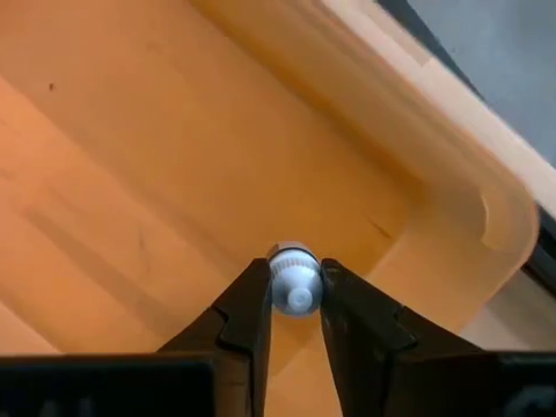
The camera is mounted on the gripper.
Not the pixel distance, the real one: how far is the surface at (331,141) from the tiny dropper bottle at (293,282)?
The distance is about 9 cm.

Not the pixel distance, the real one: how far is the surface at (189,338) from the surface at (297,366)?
The distance is about 13 cm.

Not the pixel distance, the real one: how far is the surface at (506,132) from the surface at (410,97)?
The distance is about 8 cm.

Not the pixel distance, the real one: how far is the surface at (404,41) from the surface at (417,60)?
The distance is about 1 cm.

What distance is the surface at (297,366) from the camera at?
That's 18 cm.

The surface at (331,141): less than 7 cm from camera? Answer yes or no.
No.

